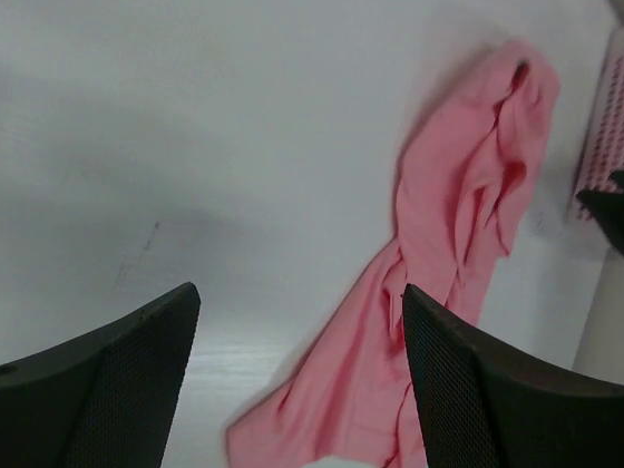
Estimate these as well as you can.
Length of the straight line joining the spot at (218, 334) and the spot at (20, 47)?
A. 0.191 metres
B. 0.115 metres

A

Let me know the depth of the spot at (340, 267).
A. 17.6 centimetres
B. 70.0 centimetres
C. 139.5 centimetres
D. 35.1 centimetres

D

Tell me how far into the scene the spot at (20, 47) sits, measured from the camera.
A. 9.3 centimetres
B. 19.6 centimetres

B

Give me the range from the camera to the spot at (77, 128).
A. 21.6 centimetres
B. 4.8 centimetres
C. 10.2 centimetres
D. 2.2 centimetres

A

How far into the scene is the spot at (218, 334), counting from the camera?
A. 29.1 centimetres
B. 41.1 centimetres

A

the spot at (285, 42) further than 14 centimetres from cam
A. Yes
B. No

A

